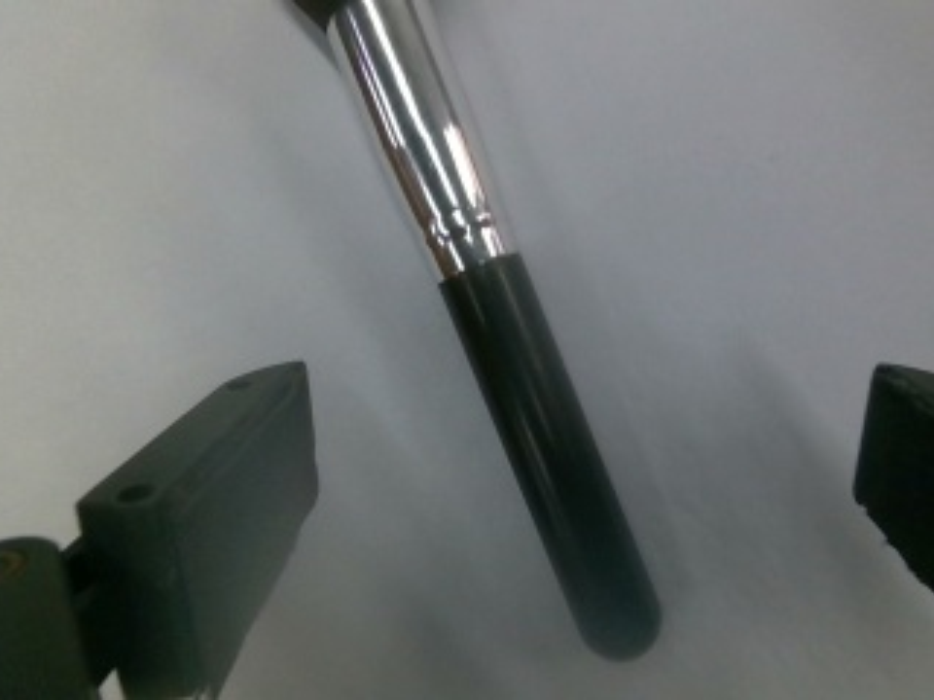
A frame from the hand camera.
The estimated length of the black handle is 80 millimetres.
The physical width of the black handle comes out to 16 millimetres.
